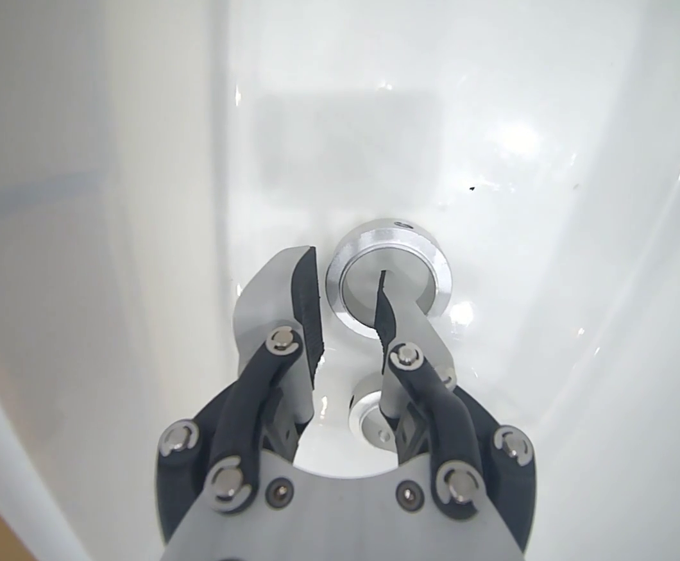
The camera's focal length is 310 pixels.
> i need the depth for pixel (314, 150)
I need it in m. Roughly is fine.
0.11
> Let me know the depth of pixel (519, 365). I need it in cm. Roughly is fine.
15
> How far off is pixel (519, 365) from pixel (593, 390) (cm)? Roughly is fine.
4
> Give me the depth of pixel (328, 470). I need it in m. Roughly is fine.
0.19
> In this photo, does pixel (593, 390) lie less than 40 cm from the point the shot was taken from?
yep
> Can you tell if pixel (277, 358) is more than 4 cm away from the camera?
yep
